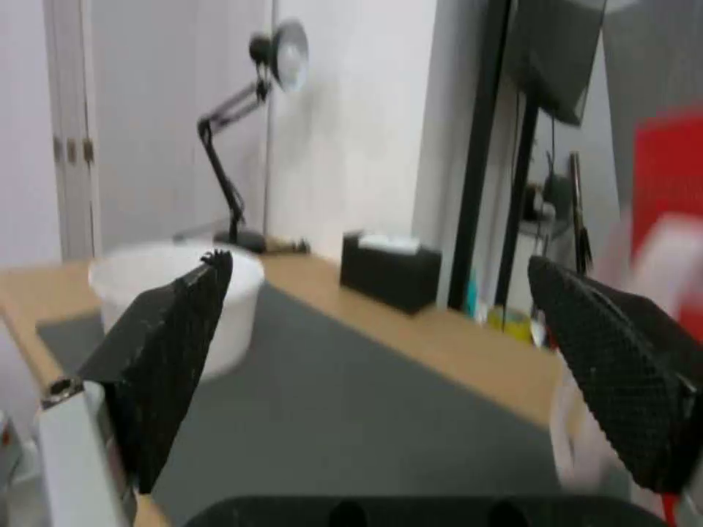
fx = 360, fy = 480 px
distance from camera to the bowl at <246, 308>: 48.3 centimeters.
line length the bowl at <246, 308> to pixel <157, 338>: 41.4 centimeters.
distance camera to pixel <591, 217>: 249.7 centimeters.
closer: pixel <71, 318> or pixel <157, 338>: Pixel <157, 338>.
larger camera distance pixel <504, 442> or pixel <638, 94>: Pixel <638, 94>.
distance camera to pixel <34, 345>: 51.2 centimeters.
